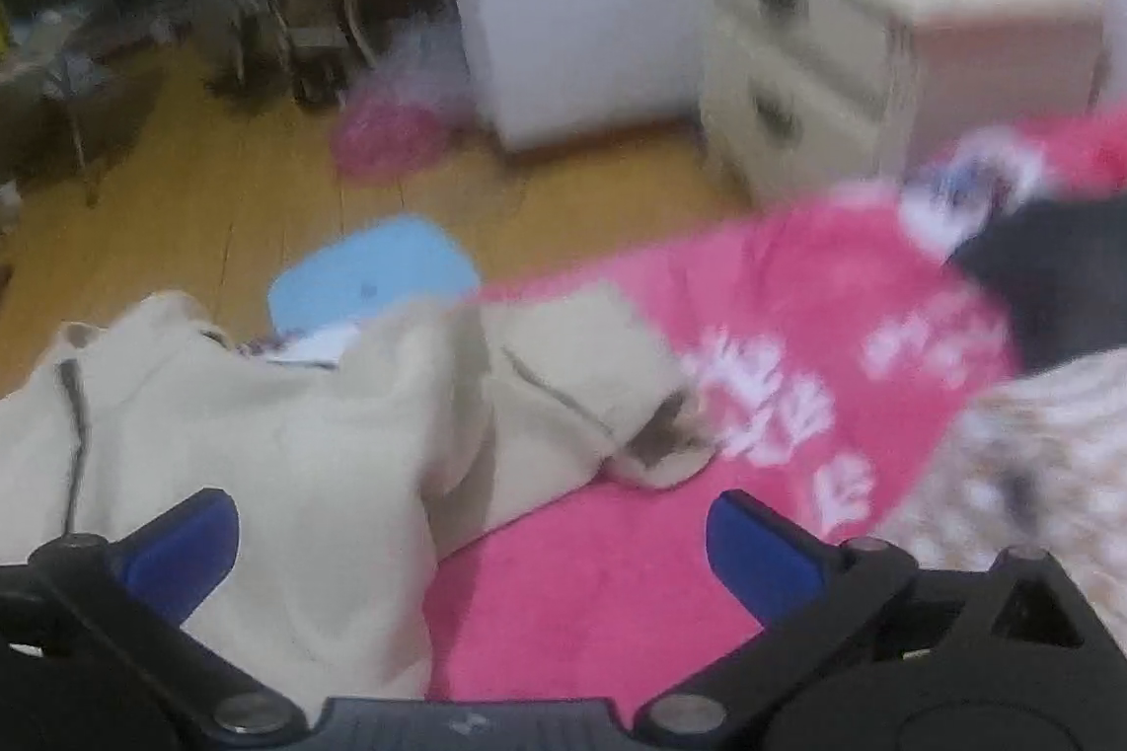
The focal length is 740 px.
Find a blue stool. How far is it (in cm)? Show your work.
Location: (373, 281)
Edges: (266, 299), (461, 247)
Apparent size = √((461 - 266)² + (299 - 247)²) = 202 px
True size ≈ 26.3 cm
Distance = focal length · true size / apparent size = 740 · 26.3 / 202 = 96.3 cm
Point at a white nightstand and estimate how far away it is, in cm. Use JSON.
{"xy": [881, 44], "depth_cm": 67.1}
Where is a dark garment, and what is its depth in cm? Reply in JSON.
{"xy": [1089, 281], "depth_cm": 31.0}
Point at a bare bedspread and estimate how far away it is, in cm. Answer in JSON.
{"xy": [802, 350], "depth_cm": 40.3}
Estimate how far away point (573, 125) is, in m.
1.44
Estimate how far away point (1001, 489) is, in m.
0.15
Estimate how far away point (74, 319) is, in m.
1.49
